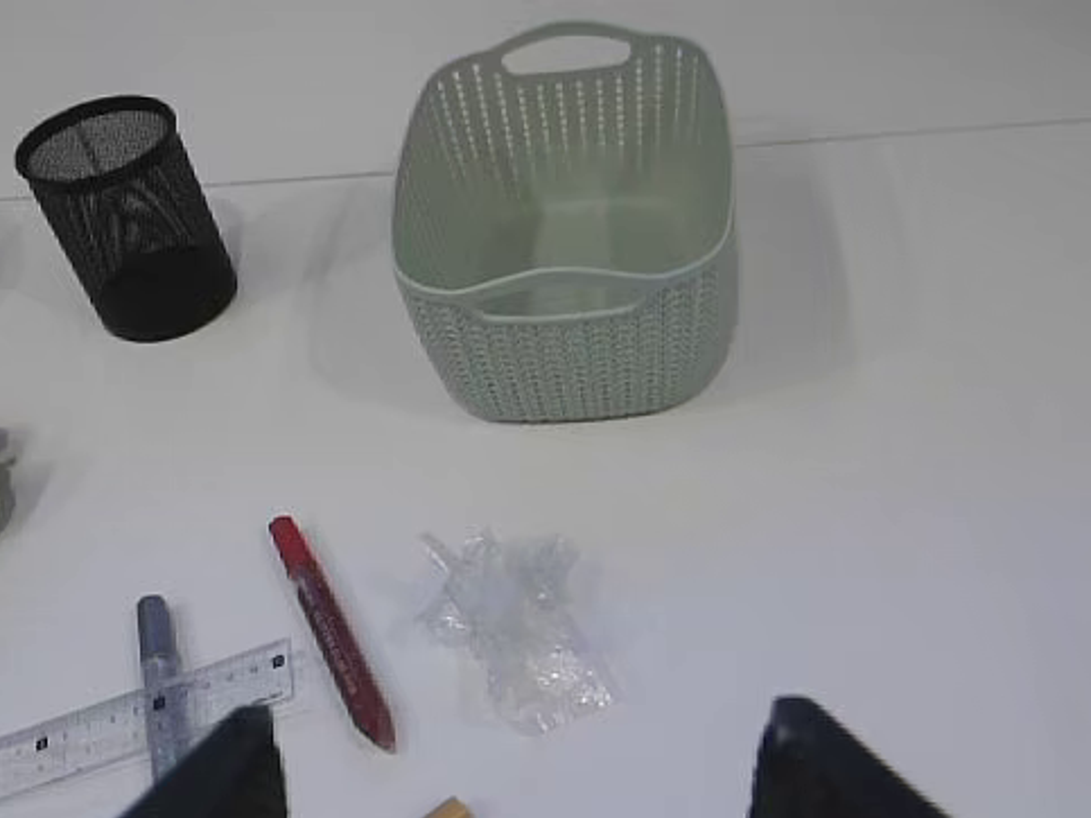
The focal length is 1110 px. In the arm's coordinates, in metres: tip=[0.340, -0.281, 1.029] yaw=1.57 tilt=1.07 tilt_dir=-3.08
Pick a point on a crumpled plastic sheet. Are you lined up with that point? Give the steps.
Crumpled plastic sheet: pixel (516, 627)
Going straight down, the gripper lands: below the image
Offset right in the image ≈ -0.024 m
Offset up in the image ≈ 0.178 m
Image right, in the arm's axes = (cos(yaw), sin(yaw)) = (cos(1.57), sin(1.57)) = (0.001, 1.000)
Image up, in the arm's axes = (-sin(yaw), cos(yaw)) = (-1.000, 0.001)
Move = offset right × image right + offset up × image up = -0.024 × (0.001, 1.000) + 0.178 × (-1.000, 0.001) = (-0.178, -0.024) m
New position = tip + move = (0.340, -0.281) + (-0.178, -0.024) = (0.162, -0.305) m
Distance to move = √((-0.178)² + (-0.024)²) = 0.180 m
Lined up (within 0.02 m)? 0.180 ≥ 0.02, so no
